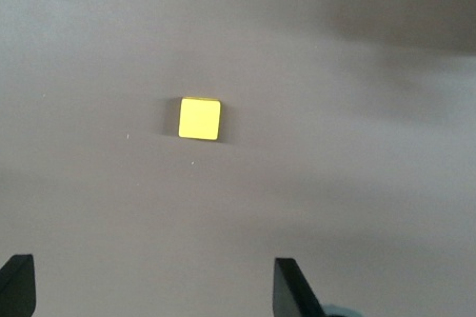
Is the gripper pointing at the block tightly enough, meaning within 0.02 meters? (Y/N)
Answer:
N
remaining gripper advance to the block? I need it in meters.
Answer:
0.357 meters more.
